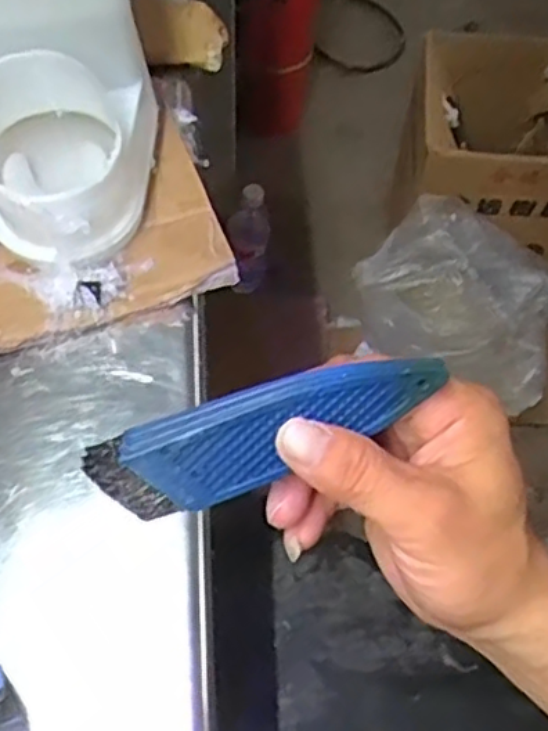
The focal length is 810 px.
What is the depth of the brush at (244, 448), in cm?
29.4
